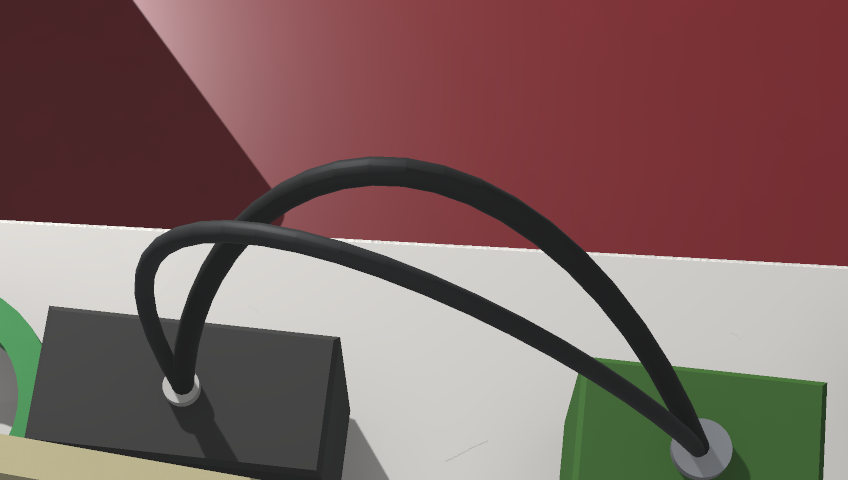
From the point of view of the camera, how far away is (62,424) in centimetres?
67.0

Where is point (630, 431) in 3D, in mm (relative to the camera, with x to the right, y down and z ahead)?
(73, 68, 677)

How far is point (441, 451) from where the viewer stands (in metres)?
0.775

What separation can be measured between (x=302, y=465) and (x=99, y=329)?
0.088 m

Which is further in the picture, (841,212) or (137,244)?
(841,212)

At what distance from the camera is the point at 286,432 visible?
66.9cm

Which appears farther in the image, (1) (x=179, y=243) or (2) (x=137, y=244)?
(2) (x=137, y=244)

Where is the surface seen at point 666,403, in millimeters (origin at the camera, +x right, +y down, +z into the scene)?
(80, 54, 630)

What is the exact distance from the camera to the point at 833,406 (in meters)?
0.782

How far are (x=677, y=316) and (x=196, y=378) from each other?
8.80 inches

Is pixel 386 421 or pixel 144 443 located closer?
pixel 144 443

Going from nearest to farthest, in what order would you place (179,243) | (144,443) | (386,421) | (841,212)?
(179,243), (144,443), (386,421), (841,212)

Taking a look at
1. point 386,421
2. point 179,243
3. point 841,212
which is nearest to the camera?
point 179,243

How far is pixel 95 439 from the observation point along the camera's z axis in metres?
0.668

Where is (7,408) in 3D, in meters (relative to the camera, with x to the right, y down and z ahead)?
(-0.170, 0.069, 0.781)

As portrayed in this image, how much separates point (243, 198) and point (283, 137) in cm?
6.2

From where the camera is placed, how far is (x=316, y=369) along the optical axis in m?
0.676

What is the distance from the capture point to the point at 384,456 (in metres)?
0.775

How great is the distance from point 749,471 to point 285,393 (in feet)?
0.541

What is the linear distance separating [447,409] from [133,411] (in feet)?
0.515

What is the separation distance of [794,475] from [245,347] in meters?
0.198

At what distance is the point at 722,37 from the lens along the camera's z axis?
1.615 metres

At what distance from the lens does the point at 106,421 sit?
670 mm
